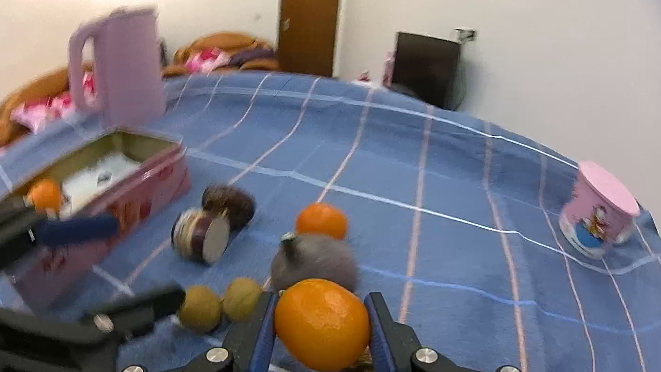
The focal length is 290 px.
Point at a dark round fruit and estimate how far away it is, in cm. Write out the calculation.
Location: (220, 199)
Edges: (206, 187), (251, 219)
Size in the image = √((251 - 206)² + (219 - 187)²) = 55 px
Actual size ≈ 4.2 cm
Depth = focal length · actual size / size in the image = 290 · 4.2 / 55 = 22.1 cm
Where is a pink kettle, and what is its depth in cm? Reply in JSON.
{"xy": [128, 87], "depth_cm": 37.0}
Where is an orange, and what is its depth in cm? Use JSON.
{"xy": [321, 322], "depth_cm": 9.8}
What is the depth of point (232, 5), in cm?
305.9
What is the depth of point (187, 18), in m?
3.012
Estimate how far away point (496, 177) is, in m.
0.321
